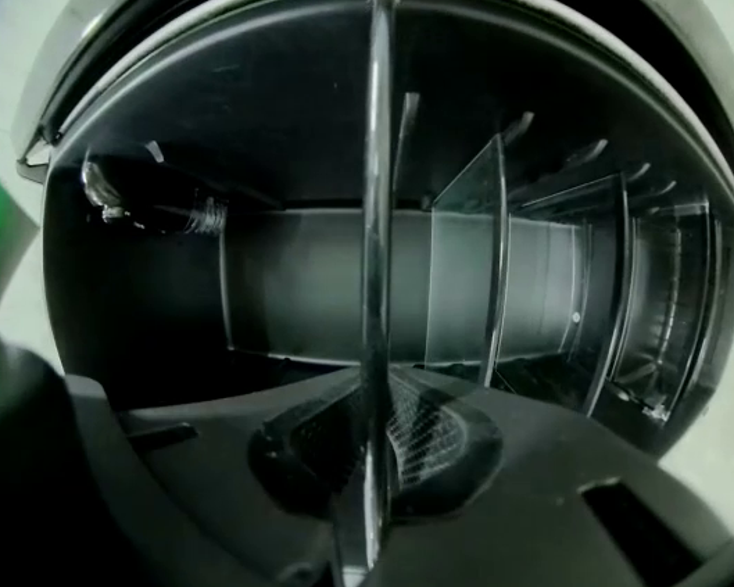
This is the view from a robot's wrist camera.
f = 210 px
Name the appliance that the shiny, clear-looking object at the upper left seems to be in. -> Fridge
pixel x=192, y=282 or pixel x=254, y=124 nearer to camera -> It looks like pixel x=254, y=124 is nearer.
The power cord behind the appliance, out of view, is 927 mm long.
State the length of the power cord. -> The power cord is 927 mm long.
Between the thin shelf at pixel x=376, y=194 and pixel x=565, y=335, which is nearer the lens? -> The thin shelf at pixel x=376, y=194 sits closer.
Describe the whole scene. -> A wide-angle camera looks into a dark, fridge-like compartment with a pale gray panel at the back. Several thin, transparent shelves appear as upright panels on the right, and a shiny, clear-looking object is at the upper left. Dark gripper parts fill the bottom of the view, and a shiny bar runs down the middle.
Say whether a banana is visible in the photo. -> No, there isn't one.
